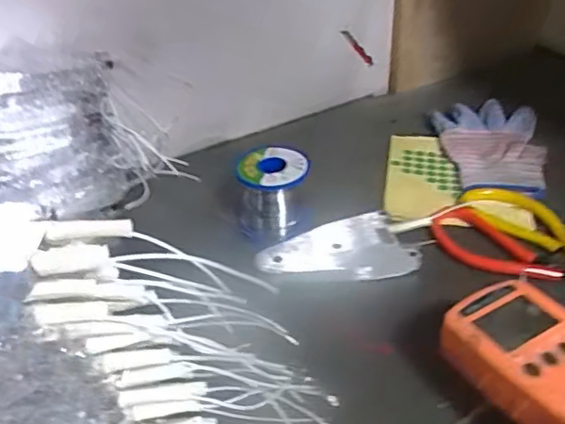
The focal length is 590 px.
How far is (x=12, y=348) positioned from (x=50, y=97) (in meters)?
0.26

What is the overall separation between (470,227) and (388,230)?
75mm

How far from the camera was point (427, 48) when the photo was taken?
731 mm

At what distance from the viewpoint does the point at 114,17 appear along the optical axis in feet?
1.80

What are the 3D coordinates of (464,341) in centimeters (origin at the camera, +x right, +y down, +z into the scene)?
(10.6, 7.5, 34.6)

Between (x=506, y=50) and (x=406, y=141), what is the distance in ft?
0.78

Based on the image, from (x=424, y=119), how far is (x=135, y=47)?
34.0cm

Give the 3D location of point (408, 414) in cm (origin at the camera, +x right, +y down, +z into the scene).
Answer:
(7.9, 12.7, 37.5)

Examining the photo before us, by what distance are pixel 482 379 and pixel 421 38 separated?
492mm

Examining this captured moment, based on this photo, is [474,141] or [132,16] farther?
[474,141]

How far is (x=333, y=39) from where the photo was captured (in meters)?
0.68

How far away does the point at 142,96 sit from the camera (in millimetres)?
591

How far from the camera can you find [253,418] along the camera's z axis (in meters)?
0.35

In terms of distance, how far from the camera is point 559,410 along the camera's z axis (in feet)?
0.99

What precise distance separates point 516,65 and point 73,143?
1.956 feet

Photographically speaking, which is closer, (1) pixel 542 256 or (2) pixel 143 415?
(2) pixel 143 415

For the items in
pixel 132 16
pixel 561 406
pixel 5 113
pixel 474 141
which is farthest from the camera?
pixel 474 141

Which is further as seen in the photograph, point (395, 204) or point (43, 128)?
point (395, 204)

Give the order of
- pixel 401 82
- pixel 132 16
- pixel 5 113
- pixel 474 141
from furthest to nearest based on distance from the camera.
pixel 401 82 → pixel 474 141 → pixel 132 16 → pixel 5 113

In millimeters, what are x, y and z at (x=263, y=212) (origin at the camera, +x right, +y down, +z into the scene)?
(-17, 0, 513)

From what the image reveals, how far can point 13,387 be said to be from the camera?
271mm

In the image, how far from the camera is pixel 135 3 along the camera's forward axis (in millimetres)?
549

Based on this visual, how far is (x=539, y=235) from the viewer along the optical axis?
19.92 inches
